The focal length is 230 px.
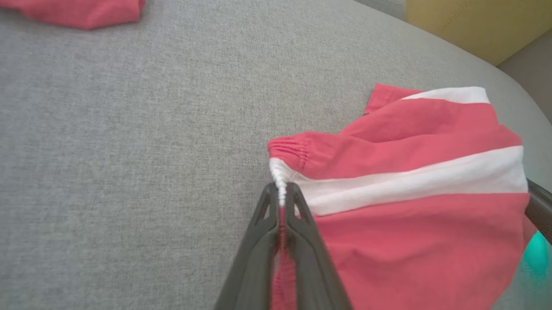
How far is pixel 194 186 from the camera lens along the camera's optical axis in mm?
127

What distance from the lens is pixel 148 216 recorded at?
0.373ft

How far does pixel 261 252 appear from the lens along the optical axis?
0.068 metres

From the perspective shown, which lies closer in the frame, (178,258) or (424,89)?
(178,258)

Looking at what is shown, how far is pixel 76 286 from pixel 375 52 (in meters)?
0.305

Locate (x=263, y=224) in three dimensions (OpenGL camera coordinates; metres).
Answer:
(-0.004, -0.024, -0.078)

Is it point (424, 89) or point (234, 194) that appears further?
point (424, 89)

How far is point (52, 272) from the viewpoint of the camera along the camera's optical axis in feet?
0.306

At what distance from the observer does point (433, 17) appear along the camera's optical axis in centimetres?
53.7

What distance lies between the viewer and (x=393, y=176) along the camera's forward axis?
0.451ft

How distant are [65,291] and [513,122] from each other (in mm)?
509

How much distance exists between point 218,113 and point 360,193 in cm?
10.0

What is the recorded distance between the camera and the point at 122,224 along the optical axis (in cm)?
10.9

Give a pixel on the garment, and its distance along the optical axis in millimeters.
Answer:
(403, 225), 132 millimeters

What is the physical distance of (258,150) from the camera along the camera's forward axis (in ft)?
0.490

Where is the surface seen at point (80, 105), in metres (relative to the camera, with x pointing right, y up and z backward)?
(-0.107, 0.027, -0.125)

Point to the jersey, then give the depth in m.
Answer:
(75, 5), 0.139 m

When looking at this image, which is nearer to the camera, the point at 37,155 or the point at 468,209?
the point at 37,155

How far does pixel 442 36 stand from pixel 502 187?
0.549 meters
